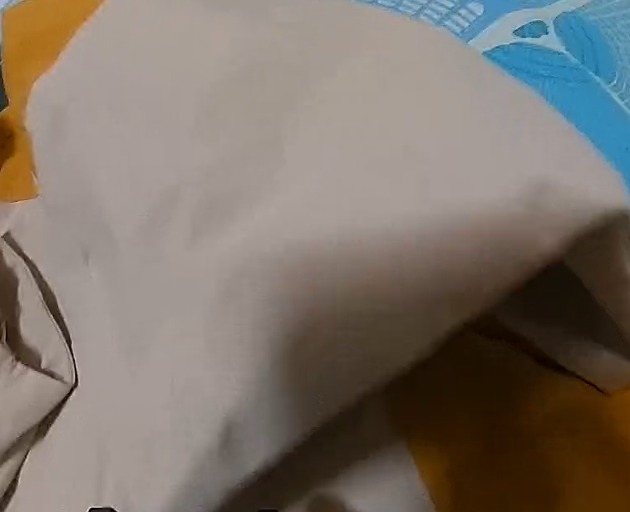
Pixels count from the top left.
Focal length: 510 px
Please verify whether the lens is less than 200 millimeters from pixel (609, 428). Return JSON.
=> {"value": true}
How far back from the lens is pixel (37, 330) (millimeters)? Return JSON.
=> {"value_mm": 199}
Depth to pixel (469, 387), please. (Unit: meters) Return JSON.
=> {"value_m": 0.149}
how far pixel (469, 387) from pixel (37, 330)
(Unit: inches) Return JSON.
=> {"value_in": 6.9}
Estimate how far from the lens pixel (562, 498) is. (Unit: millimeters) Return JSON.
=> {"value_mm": 125}
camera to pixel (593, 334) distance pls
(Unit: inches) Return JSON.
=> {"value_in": 5.1}
